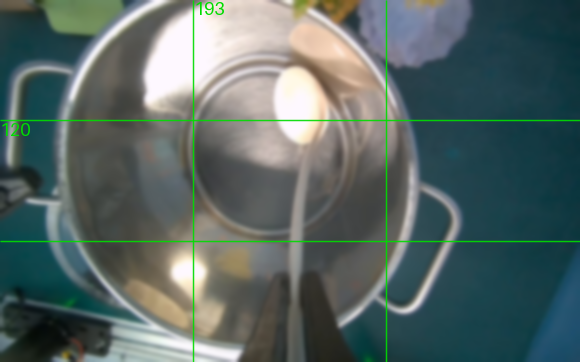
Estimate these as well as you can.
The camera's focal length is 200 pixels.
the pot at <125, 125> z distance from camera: 7.5 in
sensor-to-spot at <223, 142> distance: 12.2 in
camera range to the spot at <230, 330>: 7.4 in
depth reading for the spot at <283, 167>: 12.4 in
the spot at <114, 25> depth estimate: 5.1 in
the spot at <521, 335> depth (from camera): 14.4 in
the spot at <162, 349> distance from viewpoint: 15.5 in
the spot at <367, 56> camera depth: 5.1 in
